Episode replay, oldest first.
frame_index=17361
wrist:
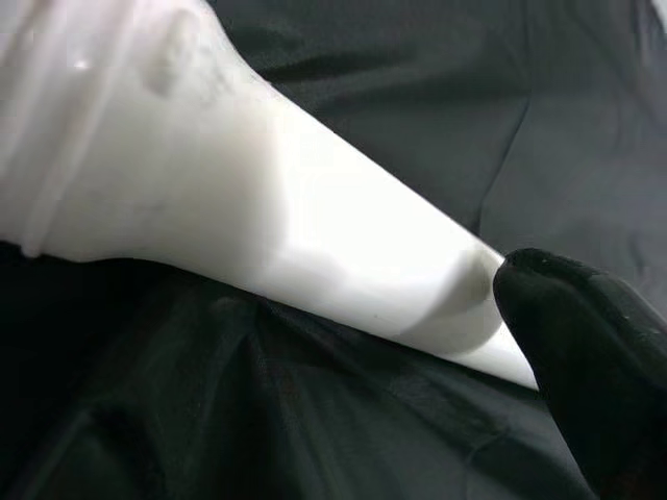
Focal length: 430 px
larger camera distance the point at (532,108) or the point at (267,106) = point at (532,108)
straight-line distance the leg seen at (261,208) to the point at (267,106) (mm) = 16
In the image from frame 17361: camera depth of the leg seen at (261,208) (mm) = 66
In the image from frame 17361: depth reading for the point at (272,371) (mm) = 104
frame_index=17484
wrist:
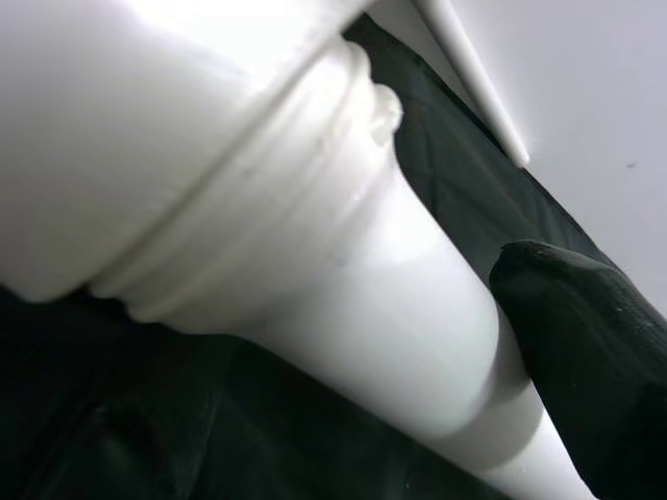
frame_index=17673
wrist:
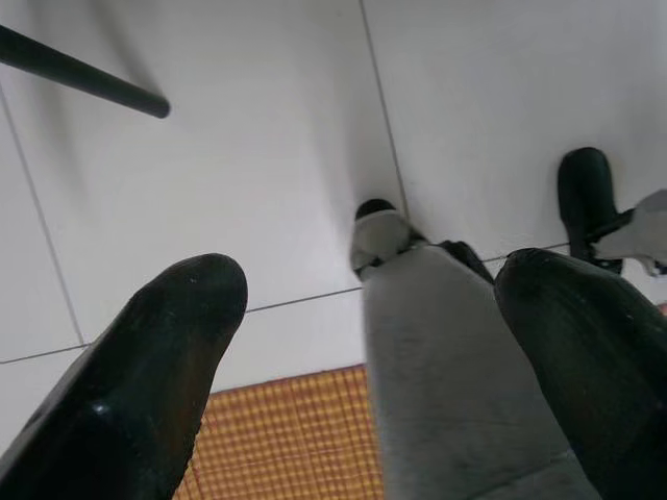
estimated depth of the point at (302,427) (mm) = 693
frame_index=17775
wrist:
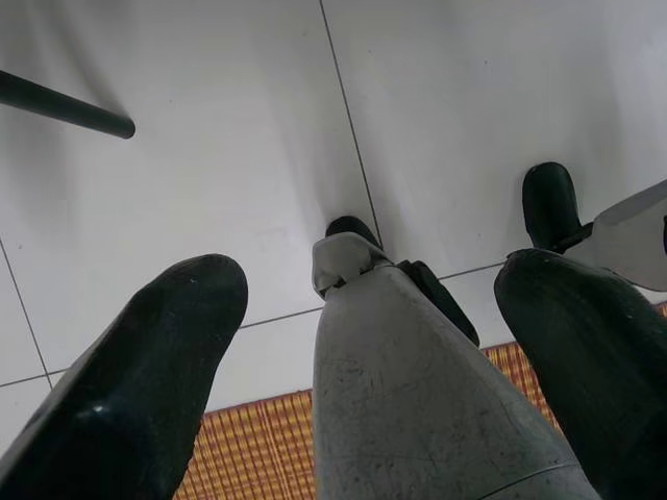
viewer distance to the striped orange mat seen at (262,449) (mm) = 685
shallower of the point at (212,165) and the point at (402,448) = point at (402,448)
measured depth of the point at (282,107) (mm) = 589
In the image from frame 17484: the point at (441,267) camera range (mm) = 69
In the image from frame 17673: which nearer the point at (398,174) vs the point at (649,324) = point at (649,324)
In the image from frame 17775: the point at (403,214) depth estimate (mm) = 603
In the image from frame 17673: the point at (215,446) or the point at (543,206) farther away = point at (215,446)
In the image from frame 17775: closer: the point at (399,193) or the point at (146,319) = point at (146,319)
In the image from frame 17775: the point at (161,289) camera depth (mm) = 74
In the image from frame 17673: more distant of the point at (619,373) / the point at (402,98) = point at (402,98)
